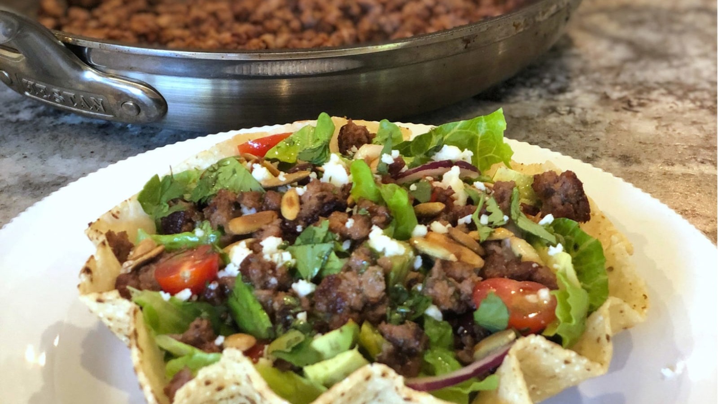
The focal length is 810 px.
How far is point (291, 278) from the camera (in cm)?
23.3
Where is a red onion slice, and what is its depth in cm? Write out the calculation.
Position in the image: (460, 373)
Opposite edges: (407, 386), (512, 344)
Size in pixels = √((512 − 407)² + (386 − 344)²) = 113 px
Physical size ≈ 3.0 cm
Distance = focal length × physical size ÷ size in pixels = 810 × 3.0 ÷ 113 = 21.5 cm
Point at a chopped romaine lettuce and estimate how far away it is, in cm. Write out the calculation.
Position in the image: (584, 259)
Opposite edges: (564, 218), (604, 301)
Size in pixels = √((604 − 564)² + (301 − 218)²) = 92 px
Physical size ≈ 2.9 cm
Distance = focal length × physical size ÷ size in pixels = 810 × 2.9 ÷ 92 = 25.5 cm
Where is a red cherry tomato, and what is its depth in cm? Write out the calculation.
Position in the image: (520, 302)
Opposite edges: (478, 283), (554, 319)
Size in pixels = √((554 − 478)² + (319 − 283)²) = 84 px
Physical size ≈ 2.4 cm
Distance = focal length × physical size ÷ size in pixels = 810 × 2.4 ÷ 84 = 23.1 cm
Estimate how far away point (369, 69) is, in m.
0.320
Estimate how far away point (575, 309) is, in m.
0.222
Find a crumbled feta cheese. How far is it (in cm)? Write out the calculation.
Position in the image: (452, 154)
Opposite edges: (434, 154), (473, 155)
Size in pixels = √((473 − 434)² + (155 − 154)²) = 39 px
Physical size ≈ 1.3 cm
Distance = focal length × physical size ÷ size in pixels = 810 × 1.3 ÷ 39 = 27.0 cm
